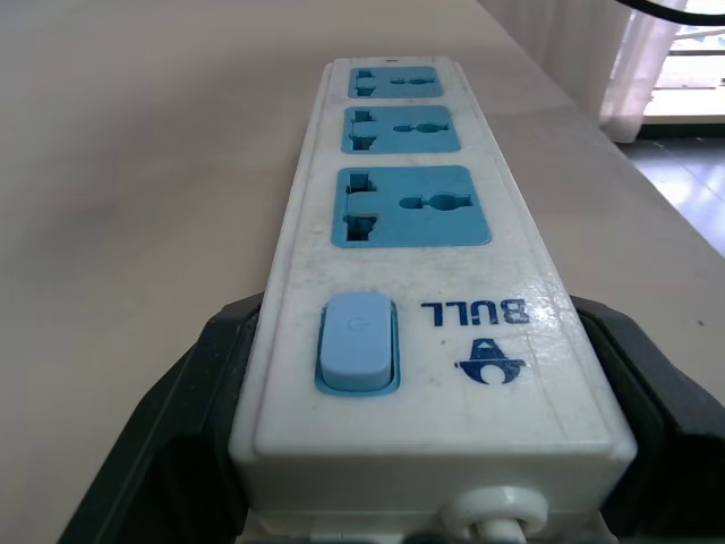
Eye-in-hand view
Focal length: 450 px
Looking at point <417, 95> and point <543, 277>, the camera sits closer to point <543, 277>.
Looking at point <488, 244> and the blue switch near <357, 341>, the camera sits closer to the blue switch near <357, 341>.
Looking at point <433, 58> and point <479, 358>, the camera sits closer to point <479, 358>.
The vector from point <440, 355> to the blue switch near <357, 341> has a length of 0.5 inches.
Point <433, 58> and point <568, 314> are 5.7 inches apart.
The distance between the lens and point <440, 355> is 2.7 inches.
Point <568, 314> lies at roughly 2.8 inches from the camera.
